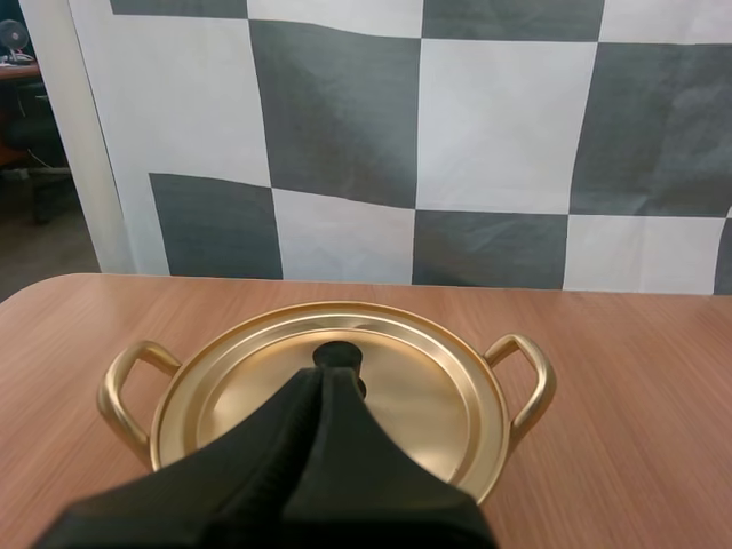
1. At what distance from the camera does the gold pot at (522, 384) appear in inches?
I'd estimate 13.5 inches.
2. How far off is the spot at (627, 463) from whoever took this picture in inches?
That's 10.9 inches.
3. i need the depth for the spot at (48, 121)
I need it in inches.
About 96.2 inches.
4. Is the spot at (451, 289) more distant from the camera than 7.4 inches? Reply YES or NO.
YES
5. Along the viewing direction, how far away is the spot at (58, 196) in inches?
Estimated at 105.7 inches.
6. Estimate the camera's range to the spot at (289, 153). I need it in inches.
Maybe 17.6 inches.
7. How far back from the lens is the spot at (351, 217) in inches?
Maybe 18.1 inches.
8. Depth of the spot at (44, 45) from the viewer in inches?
It's 16.9 inches away.
